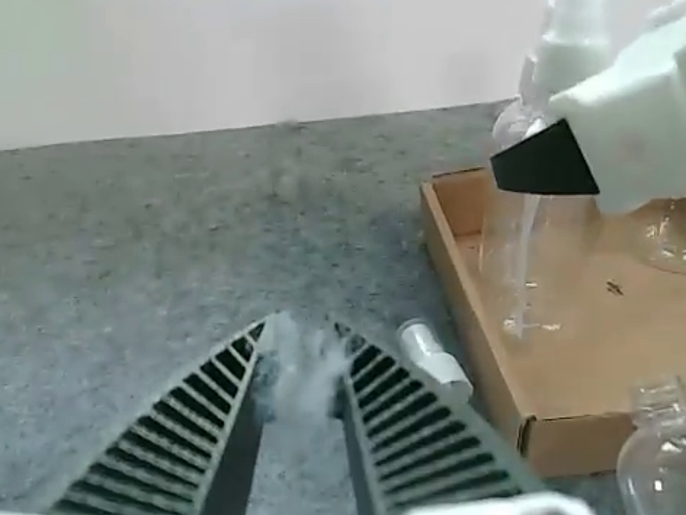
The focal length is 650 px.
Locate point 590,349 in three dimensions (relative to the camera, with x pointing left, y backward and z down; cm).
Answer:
(-11.0, -30.3, 4.1)

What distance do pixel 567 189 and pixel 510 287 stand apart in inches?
4.70

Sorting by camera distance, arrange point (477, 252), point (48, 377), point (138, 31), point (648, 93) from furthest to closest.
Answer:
1. point (138, 31)
2. point (477, 252)
3. point (48, 377)
4. point (648, 93)

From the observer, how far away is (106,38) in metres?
0.427

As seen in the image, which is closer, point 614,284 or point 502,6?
point 614,284

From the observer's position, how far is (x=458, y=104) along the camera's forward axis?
0.474 meters

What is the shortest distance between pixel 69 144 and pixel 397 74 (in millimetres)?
245

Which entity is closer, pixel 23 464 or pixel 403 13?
pixel 23 464

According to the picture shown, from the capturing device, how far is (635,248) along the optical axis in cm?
35.0

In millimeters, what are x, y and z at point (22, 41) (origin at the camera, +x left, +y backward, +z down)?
(215, -425, -145)

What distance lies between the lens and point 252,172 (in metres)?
0.430

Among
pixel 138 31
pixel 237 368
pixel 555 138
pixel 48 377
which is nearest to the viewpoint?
pixel 237 368

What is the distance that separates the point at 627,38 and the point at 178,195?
31.7cm

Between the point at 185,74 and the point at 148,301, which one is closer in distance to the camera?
the point at 148,301

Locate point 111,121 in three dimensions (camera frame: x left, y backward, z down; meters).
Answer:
(0.169, -0.466, -0.099)

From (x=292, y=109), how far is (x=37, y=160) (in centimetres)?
18.8

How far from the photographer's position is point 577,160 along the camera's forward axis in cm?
19.2

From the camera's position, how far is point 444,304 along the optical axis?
1.085 feet

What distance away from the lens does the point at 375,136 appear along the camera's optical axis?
45.4cm

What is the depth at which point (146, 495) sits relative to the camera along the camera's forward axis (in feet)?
0.287

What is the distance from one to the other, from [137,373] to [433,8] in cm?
29.5

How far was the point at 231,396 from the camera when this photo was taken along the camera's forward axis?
4.46 inches

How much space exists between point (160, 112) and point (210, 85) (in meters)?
0.043
